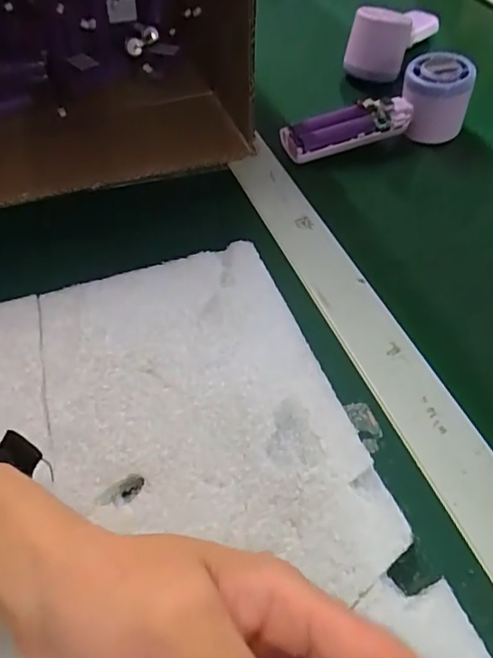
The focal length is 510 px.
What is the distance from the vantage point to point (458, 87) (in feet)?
1.42

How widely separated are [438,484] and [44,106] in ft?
1.40

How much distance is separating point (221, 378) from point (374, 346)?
9.9cm

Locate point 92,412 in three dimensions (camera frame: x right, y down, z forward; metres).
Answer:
(-0.079, 0.043, 0.266)

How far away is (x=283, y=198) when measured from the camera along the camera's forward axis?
1.325 feet

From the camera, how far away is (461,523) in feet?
0.81

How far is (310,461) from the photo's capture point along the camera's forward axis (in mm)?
255

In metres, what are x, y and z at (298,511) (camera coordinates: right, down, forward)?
(0.024, 0.085, 0.240)

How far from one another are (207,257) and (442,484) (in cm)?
19.4

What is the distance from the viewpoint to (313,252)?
1.221 ft

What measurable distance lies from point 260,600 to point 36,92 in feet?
1.42

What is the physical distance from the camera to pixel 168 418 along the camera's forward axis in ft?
0.87

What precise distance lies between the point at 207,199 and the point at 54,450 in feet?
0.65

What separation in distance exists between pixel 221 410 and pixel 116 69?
37.9cm

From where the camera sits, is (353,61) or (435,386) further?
(353,61)

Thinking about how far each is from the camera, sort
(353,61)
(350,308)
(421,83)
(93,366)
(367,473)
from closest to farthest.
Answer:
(367,473), (93,366), (350,308), (421,83), (353,61)

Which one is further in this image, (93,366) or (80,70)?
(80,70)

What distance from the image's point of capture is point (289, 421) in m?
0.27

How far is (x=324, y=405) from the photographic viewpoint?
0.27m

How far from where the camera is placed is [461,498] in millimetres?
255

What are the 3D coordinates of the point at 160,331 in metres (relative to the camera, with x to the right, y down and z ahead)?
(-0.050, 0.001, 0.300)

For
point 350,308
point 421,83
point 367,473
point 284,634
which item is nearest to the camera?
point 284,634
